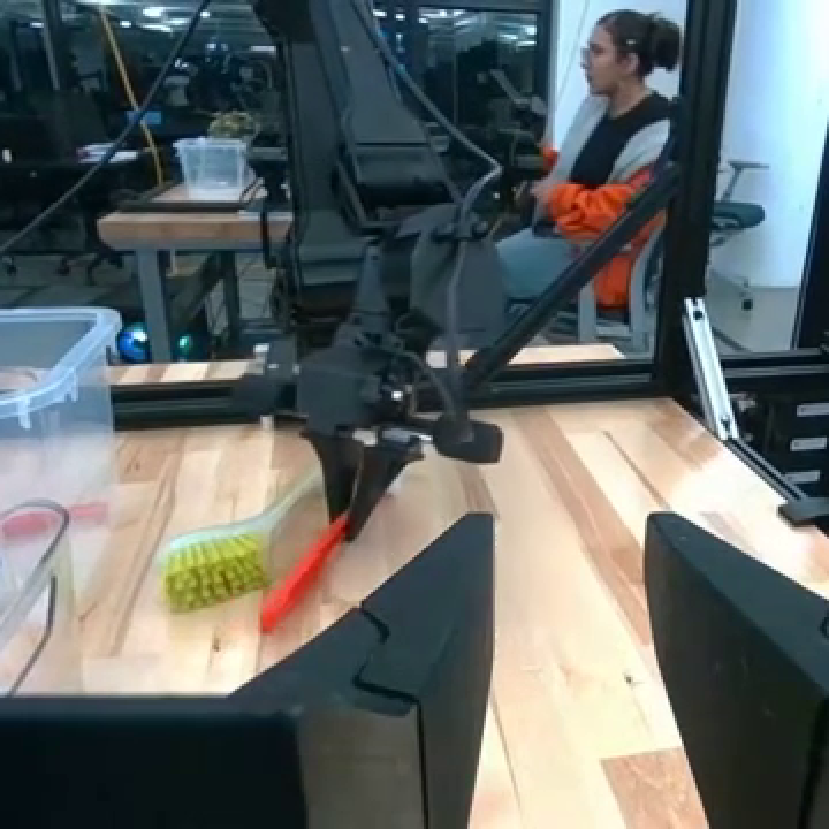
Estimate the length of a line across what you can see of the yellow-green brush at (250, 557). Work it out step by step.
Physical span ≈ 4.5 cm
Opposite edges: (235, 524), (263, 587)
Apparent span = sqrt((263 - 235)^2 + (587 - 524)^2) = 69 px
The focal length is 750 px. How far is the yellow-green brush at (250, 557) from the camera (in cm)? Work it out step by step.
Distance from the camera = focal length * physical span / apparent span = 750 * 4.5 / 69 = 48.9 cm
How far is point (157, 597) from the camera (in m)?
0.466
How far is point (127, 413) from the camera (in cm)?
68.7
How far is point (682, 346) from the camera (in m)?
0.757
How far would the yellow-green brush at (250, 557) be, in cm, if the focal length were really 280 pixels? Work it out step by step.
Distance from the camera = focal length * physical span / apparent span = 280 * 4.5 / 69 = 18.3 cm
